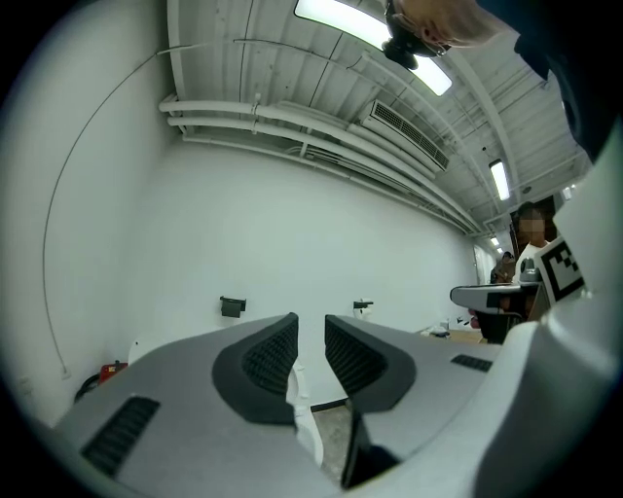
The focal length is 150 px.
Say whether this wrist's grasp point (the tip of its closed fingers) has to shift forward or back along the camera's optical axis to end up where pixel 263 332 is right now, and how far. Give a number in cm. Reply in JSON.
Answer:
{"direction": "back", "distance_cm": 3.9}

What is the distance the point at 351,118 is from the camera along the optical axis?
48.26 inches

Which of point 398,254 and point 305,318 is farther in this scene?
point 398,254

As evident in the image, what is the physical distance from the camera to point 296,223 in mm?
1313

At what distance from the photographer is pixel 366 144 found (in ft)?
3.878

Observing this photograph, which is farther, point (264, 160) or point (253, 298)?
point (264, 160)

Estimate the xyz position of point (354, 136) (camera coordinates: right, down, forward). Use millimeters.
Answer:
(409, -1020, 1139)

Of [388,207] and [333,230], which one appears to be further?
[388,207]

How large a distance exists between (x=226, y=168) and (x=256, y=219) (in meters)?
0.631

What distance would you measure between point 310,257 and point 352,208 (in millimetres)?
780

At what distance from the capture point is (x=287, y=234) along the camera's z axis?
1.257 m

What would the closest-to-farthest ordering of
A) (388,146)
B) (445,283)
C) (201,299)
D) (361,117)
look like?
(201,299)
(361,117)
(388,146)
(445,283)

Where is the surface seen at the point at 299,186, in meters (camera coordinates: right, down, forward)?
(-0.115, -0.615, 1.423)

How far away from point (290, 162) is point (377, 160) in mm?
972

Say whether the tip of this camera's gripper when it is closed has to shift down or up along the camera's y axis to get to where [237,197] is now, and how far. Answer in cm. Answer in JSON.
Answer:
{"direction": "up", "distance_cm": 48.4}

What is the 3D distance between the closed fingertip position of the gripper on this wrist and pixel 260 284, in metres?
1.081

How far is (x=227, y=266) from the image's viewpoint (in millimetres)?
1031

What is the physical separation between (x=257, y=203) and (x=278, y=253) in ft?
1.597

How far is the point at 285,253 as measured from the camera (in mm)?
1213

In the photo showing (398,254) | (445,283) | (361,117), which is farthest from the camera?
(445,283)

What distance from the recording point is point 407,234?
1841mm

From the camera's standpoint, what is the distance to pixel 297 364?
2.485 feet

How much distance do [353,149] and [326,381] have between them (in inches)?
90.01

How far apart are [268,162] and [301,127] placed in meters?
0.500

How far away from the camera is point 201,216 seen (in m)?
1.043

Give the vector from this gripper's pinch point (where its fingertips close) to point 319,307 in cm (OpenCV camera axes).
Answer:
(7.0, 47.3, 108.7)

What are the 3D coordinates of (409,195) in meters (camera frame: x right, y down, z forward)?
(1.560, -0.802, 1.995)
